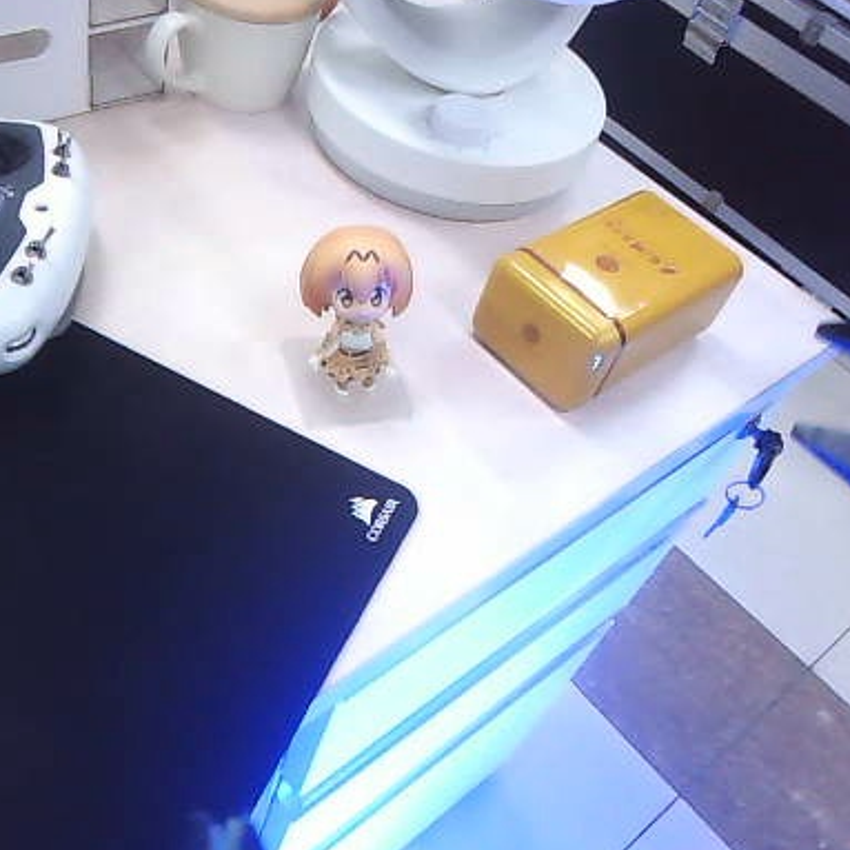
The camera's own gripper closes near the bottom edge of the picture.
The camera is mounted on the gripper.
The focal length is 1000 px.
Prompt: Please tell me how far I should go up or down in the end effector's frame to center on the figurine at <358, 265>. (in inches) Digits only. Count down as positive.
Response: 3.2

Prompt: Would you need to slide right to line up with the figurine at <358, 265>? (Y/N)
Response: Y

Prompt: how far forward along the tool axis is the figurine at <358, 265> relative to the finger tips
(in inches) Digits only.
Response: 15.4

